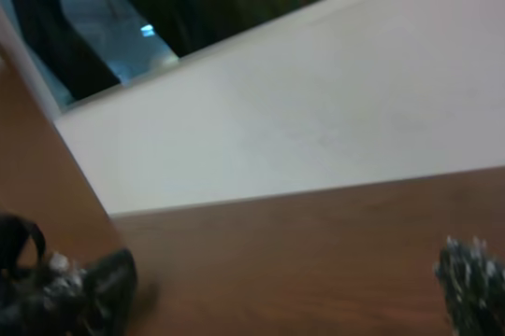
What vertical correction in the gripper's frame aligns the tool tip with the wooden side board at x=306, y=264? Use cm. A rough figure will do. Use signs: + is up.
-26
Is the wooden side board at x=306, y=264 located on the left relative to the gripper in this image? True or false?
False.
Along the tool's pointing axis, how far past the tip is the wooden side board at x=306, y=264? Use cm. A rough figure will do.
29
